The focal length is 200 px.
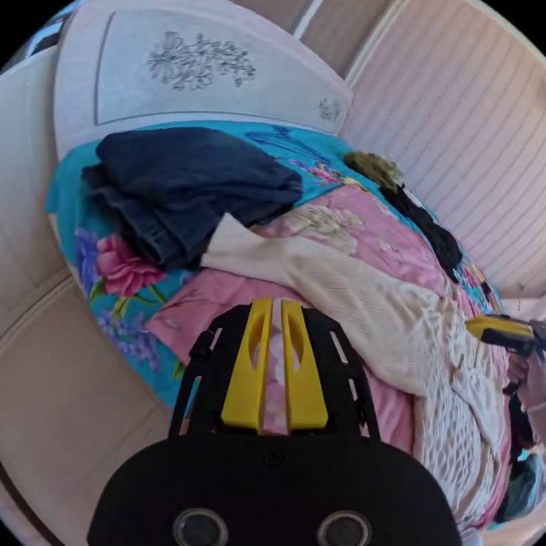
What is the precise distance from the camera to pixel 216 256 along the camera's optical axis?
26.7 cm

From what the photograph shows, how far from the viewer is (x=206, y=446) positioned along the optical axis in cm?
4.2

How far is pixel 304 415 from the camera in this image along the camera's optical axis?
5.6 cm

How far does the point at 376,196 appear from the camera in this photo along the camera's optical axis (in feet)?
2.897

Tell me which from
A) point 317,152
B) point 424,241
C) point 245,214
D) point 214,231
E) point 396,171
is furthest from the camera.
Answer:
point 396,171

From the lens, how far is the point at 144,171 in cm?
22.9

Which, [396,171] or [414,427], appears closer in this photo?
[414,427]

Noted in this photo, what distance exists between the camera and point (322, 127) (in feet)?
4.616

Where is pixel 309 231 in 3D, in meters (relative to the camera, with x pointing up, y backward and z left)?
(0.086, -0.407, -0.073)

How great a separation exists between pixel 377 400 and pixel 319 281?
19.3 cm

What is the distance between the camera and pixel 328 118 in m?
1.380

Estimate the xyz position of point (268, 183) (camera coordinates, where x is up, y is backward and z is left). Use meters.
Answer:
(0.138, -0.297, 0.008)

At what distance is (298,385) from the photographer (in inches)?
2.64

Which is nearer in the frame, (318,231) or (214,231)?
(214,231)

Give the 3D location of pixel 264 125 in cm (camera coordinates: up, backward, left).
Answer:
(78.3, -91.9, 5.4)

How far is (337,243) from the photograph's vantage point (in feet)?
1.364

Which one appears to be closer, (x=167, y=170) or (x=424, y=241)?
(x=167, y=170)

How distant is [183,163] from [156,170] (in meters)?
0.042

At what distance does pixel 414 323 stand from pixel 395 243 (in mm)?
315

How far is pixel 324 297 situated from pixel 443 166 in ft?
7.048

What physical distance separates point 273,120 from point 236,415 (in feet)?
4.255

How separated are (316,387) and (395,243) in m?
0.631

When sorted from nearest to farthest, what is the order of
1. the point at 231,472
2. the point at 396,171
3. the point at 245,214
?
the point at 231,472, the point at 245,214, the point at 396,171
